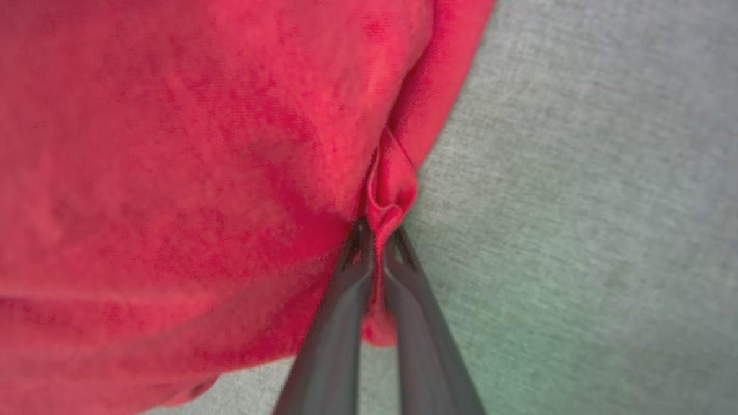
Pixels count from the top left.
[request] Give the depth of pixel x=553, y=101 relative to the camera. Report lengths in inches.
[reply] 3.3 in
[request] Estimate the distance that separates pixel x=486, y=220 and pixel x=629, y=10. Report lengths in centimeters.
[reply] 7.0 cm
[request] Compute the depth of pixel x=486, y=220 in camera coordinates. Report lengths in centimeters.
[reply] 8.9 cm
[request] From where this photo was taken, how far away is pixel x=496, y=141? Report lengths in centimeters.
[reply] 8.6 cm
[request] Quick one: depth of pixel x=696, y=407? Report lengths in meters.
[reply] 0.087 m
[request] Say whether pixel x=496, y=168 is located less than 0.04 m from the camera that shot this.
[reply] no
